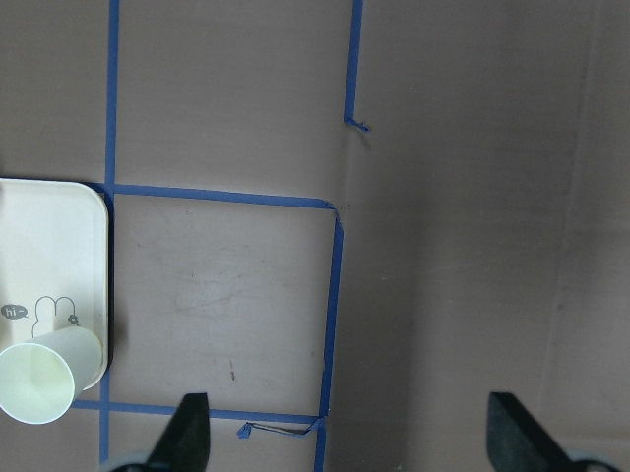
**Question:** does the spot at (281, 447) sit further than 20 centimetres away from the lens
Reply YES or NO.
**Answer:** YES

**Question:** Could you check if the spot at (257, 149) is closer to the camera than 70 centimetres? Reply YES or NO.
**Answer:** YES

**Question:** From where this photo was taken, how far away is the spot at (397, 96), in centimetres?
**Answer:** I'd say 46.4 centimetres.

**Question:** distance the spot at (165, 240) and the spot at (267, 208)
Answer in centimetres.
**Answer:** About 11.2 centimetres, straight-line.

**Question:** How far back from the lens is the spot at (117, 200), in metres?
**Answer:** The spot at (117, 200) sits about 0.475 metres away.

